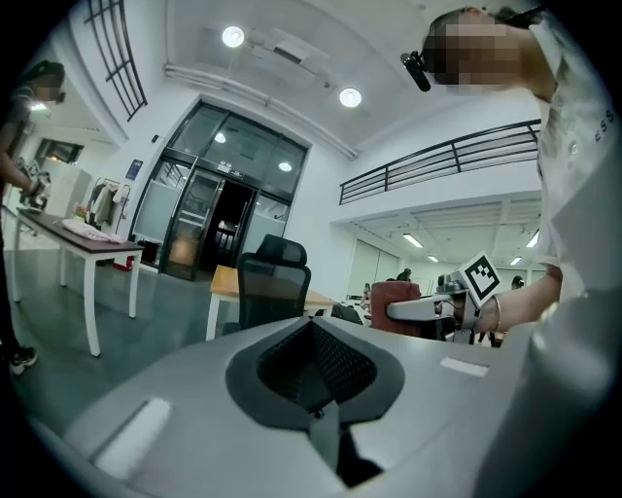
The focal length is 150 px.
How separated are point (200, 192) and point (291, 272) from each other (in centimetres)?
320.9

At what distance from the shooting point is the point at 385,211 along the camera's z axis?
2.716 metres

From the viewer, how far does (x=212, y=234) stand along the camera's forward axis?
9.676ft

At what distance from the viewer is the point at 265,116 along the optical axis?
10.084 feet

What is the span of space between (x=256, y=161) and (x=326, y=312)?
12.680 ft

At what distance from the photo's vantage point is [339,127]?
11.646 ft

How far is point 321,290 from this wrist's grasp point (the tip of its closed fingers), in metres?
4.034

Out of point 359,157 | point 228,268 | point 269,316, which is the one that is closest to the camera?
point 269,316

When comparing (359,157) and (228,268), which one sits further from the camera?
(359,157)

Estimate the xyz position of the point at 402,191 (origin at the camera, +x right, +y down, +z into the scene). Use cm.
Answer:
(172.8, -104.6, 241.3)

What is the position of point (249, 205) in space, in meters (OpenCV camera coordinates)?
(-1.474, -0.984, 3.316)

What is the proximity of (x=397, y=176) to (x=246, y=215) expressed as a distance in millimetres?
3545

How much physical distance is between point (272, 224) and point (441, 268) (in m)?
6.877

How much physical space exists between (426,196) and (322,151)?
3.318 meters

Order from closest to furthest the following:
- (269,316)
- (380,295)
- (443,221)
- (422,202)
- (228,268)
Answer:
(380,295), (269,316), (228,268), (422,202), (443,221)

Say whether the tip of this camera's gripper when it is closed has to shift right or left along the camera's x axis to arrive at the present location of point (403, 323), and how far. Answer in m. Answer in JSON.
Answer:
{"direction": "right", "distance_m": 0.142}

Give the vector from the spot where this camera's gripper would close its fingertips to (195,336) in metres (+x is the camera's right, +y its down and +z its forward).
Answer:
(-1.172, 0.853, 1.021)

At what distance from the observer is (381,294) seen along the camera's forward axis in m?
0.233

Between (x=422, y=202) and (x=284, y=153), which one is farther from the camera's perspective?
(x=284, y=153)

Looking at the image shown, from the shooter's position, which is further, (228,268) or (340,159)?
(340,159)

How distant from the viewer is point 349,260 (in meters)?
4.531

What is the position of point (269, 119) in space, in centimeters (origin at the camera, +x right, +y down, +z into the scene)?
(-110.2, -342.5, 314.6)

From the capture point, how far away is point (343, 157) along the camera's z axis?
4.431m

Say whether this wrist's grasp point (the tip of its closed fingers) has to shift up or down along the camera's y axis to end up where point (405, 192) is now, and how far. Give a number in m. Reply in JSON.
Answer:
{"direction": "up", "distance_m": 1.065}

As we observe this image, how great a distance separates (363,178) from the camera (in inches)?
143.32

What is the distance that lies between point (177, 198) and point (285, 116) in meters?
3.465

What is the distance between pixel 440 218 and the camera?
259.2 centimetres
